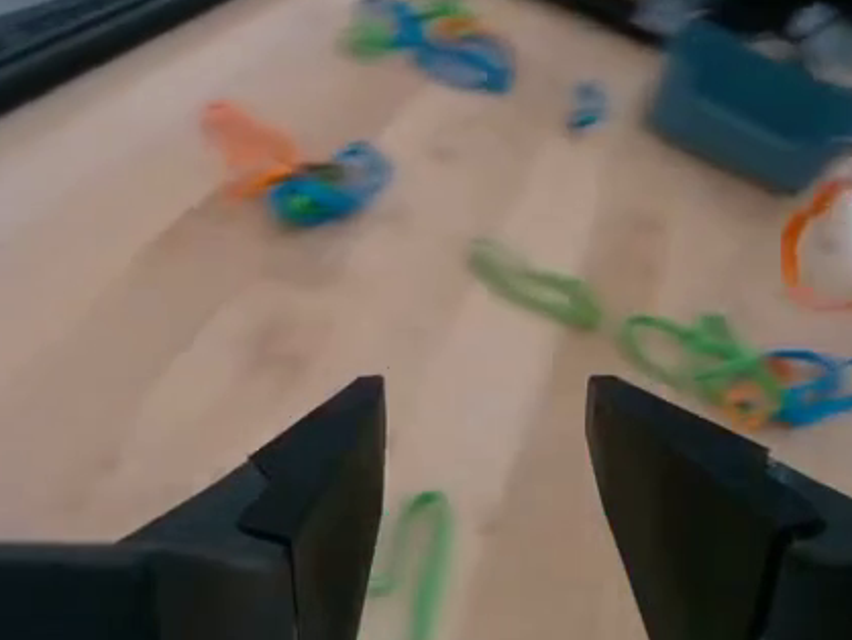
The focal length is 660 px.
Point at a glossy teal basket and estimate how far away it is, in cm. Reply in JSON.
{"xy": [773, 113], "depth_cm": 53.6}
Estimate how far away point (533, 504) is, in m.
0.262
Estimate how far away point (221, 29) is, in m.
0.447
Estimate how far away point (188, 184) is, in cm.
33.6
